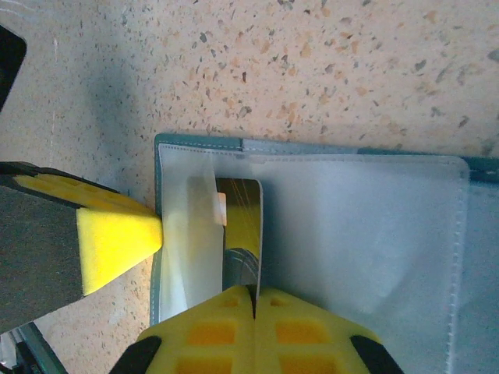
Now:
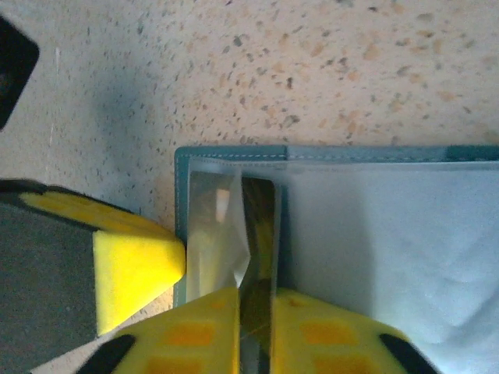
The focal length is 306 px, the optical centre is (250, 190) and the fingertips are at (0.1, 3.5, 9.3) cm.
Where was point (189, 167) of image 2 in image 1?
[166, 152]
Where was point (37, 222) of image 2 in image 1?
[28, 200]
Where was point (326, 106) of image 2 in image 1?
[272, 98]
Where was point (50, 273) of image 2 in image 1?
[41, 243]
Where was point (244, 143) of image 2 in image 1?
[209, 131]
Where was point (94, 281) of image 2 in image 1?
[79, 250]
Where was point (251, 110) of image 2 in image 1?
[214, 101]
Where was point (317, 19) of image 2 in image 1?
[265, 19]
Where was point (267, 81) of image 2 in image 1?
[226, 75]
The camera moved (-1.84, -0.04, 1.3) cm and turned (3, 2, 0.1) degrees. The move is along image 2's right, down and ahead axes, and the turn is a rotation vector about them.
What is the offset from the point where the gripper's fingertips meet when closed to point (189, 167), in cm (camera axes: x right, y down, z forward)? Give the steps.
Match in image 1: (166, 152)
Lens distortion: small
Corrected for the turn = (166, 152) rotated by (-3, -2, -0.1) degrees = (155, 168)
Shift in x = 155 - 189 = -34 px
Pixels from centre = 155 - 250 = -95 px
Depth = (focal length × move right - pixels from centre × move ahead) / shift = (306 × (-1.84) - (-95) × 1.3) / (-34) = (-563.04 - (-123.5)) / (-34) = -439.54 / (-34) = 12.9 cm
Right of the camera = (x - centre x) × depth / focal length = (189 - 250) × 12.9 / 306 = -2.6 cm
Down from the camera = (y - centre y) × depth / focal length = (167 - 190) × 12.9 / 306 = -1.0 cm
Offset = (right, down, depth) - fingertips = (-2.6, -1.0, 12.9) - (0.1, 3.5, 9.3) = (-2.7, -4.5, 3.6) cm
Between the fingers? no
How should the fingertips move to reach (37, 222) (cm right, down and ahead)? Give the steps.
Match in image 1: (28, 200)
Lens distortion: small
Corrected for the turn = (28, 200) rotated by (-3, -2, -0.1) degrees = (11, 217)
Shift in x = 11 - 37 = -26 px
Pixels from centre = 11 - 250 = -239 px
Depth = (focal length × move right - pixels from centre × move ahead) / shift = (306 × (-1.84) - (-239) × 1.3) / (-26) = (-563.04 - (-310.7)) / (-26) = -252.34 / (-26) = 9.7 cm
Right of the camera = (x - centre x) × depth / focal length = (37 - 250) × 9.7 / 306 = -6.8 cm
Down from the camera = (y - centre y) × depth / focal length = (222 - 190) × 9.7 / 306 = 1.0 cm
Offset = (right, down, depth) - fingertips = (-6.8, 1.0, 9.7) - (0.1, 3.5, 9.3) = (-6.9, -2.5, 0.4) cm
Between the fingers? no
